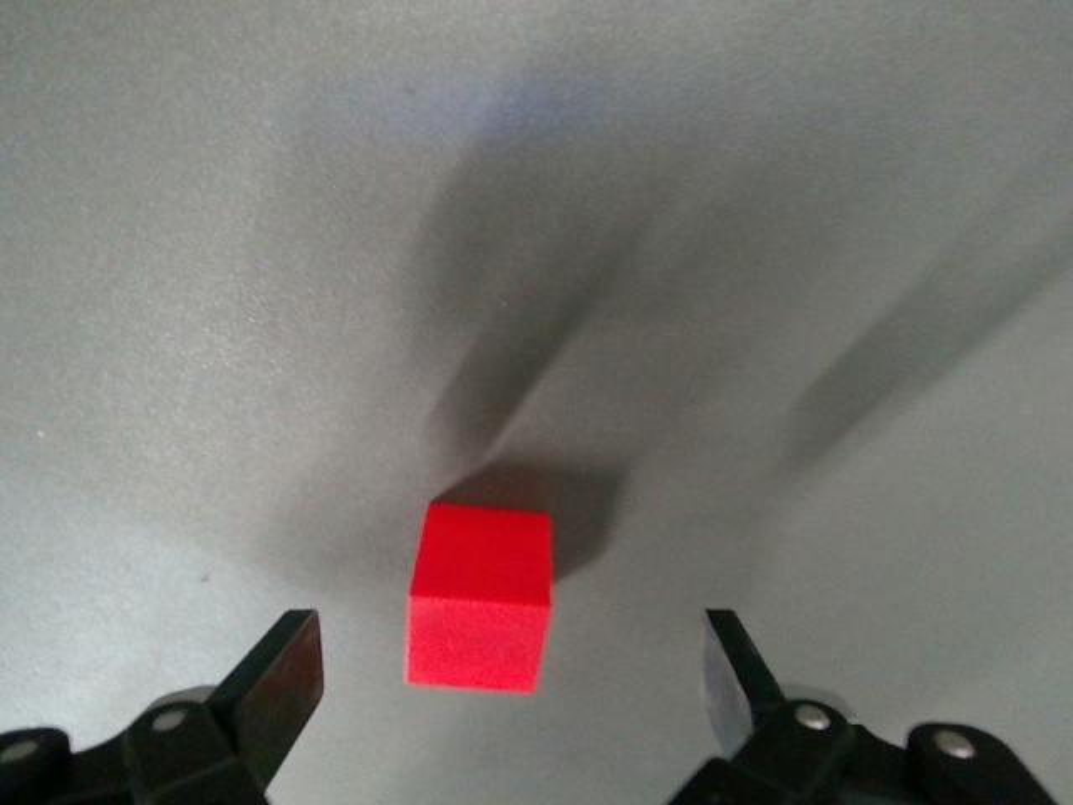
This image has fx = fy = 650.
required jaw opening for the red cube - 3 cm
